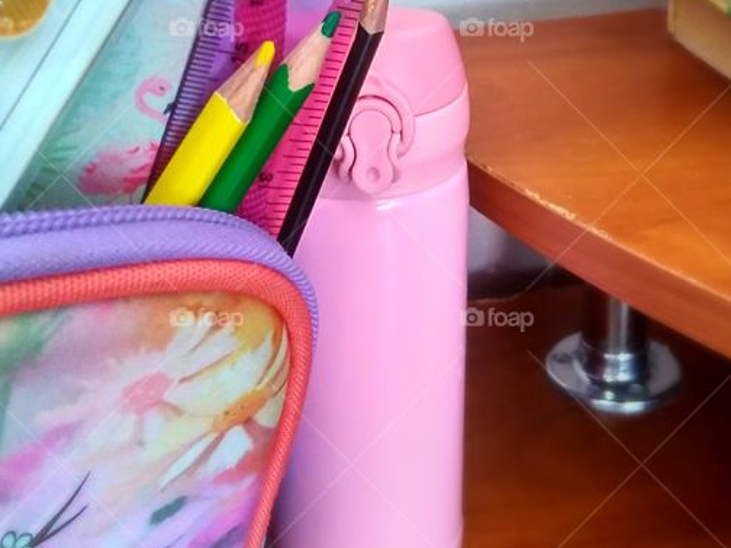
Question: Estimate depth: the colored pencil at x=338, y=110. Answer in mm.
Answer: About 316 millimetres from the camera.

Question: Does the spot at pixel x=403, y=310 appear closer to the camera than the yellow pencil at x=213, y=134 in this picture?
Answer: Nope

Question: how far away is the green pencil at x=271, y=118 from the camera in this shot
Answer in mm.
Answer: Roughly 309 millimetres.

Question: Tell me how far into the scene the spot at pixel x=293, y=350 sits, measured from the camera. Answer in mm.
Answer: The camera is 313 millimetres from the spot at pixel x=293, y=350.

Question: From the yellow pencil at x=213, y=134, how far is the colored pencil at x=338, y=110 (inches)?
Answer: ~0.9 inches

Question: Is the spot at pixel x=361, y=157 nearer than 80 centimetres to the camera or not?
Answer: Yep

